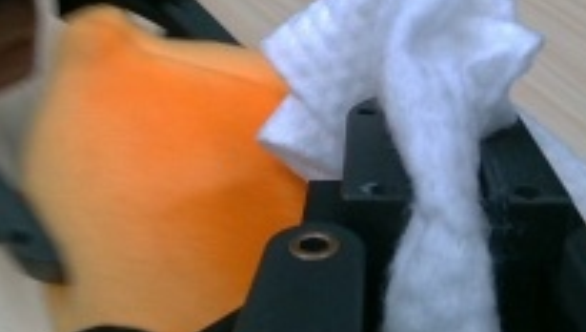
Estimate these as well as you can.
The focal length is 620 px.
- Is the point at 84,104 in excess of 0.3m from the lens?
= no
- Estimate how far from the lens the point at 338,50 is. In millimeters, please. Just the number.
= 105
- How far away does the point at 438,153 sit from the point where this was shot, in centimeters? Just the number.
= 8.0
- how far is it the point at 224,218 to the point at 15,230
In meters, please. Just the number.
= 0.042
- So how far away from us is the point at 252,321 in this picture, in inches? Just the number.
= 2.3
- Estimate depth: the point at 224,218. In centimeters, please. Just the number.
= 10.9
